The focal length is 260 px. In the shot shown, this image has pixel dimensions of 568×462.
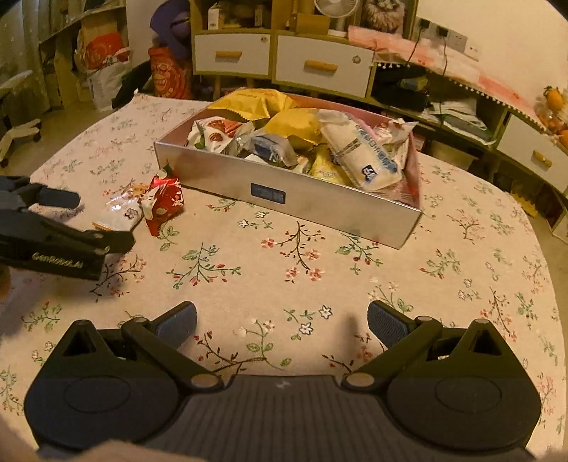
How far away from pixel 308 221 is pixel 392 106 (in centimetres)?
86.7

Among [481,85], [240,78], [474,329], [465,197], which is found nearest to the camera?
[474,329]

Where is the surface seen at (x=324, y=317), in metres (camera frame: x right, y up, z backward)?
(0.029, -0.051, -0.173)

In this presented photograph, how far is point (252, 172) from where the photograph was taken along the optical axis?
0.695 ft

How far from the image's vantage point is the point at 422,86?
0.72 meters

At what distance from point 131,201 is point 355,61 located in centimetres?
90.9

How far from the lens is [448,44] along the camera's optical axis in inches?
28.56

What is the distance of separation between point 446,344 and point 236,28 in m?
1.23

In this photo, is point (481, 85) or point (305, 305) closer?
point (305, 305)

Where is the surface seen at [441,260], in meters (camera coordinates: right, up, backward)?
(0.148, -0.017, -0.214)

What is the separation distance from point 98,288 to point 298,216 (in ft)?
0.60

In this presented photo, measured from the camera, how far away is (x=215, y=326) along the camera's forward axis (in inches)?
6.39

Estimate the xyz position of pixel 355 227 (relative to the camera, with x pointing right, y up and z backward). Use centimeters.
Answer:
(6.2, 1.2, -21.7)

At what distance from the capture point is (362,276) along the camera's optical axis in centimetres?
19.7

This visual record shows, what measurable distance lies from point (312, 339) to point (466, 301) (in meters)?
0.14

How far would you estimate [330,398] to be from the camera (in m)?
0.05

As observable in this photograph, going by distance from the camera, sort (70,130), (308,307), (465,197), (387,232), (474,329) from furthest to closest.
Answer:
(70,130) > (465,197) > (387,232) > (308,307) > (474,329)

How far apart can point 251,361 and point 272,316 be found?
34mm

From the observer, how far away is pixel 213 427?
4.0 cm

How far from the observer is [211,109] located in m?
0.28

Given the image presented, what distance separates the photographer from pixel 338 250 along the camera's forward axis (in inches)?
8.32

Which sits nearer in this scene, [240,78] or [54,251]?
[54,251]
